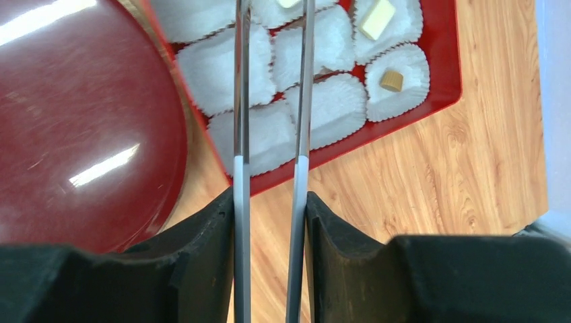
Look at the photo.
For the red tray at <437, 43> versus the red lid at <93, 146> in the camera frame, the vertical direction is up.
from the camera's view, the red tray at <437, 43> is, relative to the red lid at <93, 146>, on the right.
